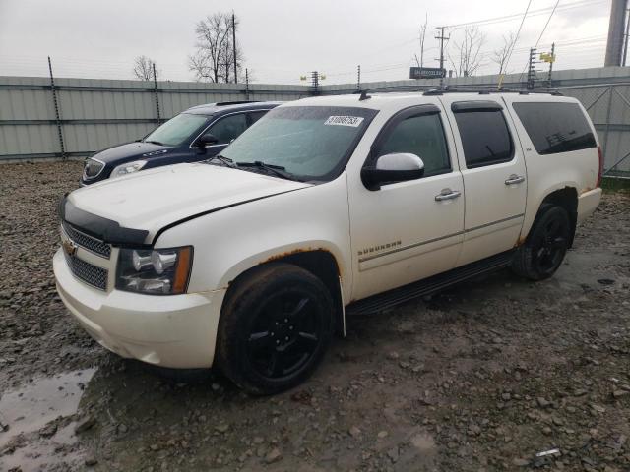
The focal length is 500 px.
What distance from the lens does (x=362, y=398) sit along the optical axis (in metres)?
3.07

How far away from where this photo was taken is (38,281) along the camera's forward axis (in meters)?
5.01

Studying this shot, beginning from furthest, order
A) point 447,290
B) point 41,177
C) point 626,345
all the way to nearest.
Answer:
point 41,177 > point 447,290 > point 626,345

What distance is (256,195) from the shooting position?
9.61ft

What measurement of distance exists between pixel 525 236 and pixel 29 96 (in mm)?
15415

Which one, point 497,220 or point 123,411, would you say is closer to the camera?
point 123,411

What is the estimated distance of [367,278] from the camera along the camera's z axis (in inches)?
134

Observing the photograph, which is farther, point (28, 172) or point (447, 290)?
point (28, 172)

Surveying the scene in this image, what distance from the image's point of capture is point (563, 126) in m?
4.84

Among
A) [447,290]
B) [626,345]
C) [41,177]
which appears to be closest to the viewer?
[626,345]

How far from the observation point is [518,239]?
4535mm

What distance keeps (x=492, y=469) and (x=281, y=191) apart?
1868 millimetres

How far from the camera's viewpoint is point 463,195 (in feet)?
12.5

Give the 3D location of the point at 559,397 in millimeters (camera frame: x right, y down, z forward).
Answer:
(1486, 984, 3033)

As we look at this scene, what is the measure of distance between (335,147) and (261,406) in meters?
1.75

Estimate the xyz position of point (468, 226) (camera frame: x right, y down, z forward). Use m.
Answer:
(1.20, -0.07, 3.92)

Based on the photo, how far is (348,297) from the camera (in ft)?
11.0

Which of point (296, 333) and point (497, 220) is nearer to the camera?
point (296, 333)

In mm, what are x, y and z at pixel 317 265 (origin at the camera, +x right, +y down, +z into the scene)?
(16, 197, 3271)

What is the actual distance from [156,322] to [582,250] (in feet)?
17.7

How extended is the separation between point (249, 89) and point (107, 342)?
667 inches

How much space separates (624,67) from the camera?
12.0 m

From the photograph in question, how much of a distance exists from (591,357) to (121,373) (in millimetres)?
3262
